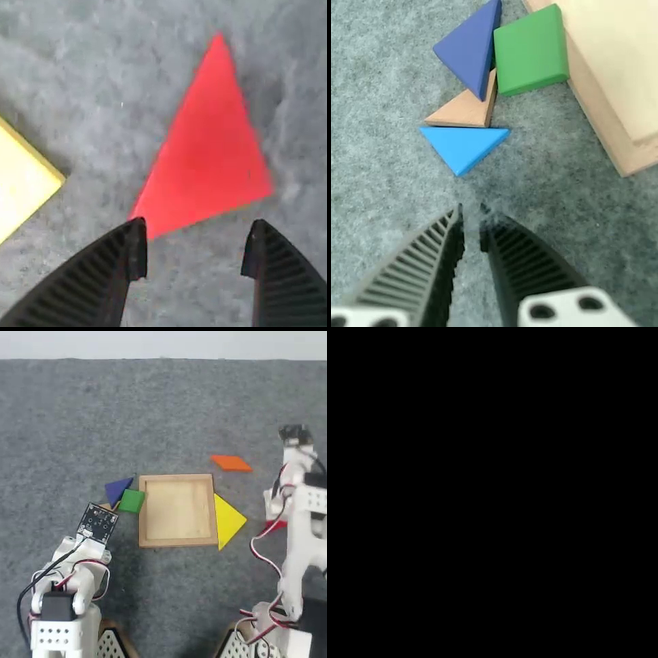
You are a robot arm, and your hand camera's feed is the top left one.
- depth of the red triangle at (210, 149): 0.16 m
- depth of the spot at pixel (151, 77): 0.16 m
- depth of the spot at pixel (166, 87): 0.16 m
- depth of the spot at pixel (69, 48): 0.16 m
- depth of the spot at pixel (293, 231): 0.17 m
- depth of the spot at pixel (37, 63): 0.16 m
